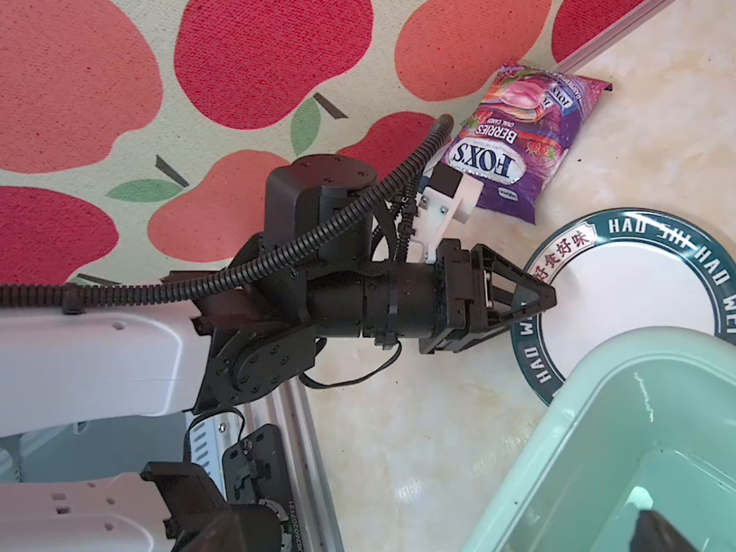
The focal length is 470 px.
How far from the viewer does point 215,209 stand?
57.6 cm

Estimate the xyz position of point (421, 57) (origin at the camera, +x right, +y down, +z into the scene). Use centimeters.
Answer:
(6.1, -21.8, 50.1)

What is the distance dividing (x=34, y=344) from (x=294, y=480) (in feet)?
1.067

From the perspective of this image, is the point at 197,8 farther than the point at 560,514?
Yes

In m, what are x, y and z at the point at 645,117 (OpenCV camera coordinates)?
(0.272, -0.145, 0.427)

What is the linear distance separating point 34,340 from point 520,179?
0.382 m

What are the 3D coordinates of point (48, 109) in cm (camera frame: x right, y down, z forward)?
(-26.7, -13.3, 44.3)

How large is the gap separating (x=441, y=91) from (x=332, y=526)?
17.36 inches

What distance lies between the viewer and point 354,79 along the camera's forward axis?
19.67 inches

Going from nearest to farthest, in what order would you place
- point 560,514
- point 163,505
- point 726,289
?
point 560,514
point 163,505
point 726,289

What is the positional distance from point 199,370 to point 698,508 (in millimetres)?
332

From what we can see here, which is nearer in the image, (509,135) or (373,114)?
(509,135)

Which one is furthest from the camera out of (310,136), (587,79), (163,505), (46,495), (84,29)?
(310,136)

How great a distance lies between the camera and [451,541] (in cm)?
38.1

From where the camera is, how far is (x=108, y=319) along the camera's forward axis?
0.679 ft

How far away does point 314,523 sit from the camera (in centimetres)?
45.0

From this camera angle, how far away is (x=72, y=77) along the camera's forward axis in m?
0.428

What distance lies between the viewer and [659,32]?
17.78 inches

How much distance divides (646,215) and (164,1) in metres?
0.434

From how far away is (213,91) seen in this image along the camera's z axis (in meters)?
0.469

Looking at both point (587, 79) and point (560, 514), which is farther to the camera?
point (587, 79)

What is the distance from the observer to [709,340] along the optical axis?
175 millimetres

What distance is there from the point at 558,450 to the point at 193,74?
0.424 meters
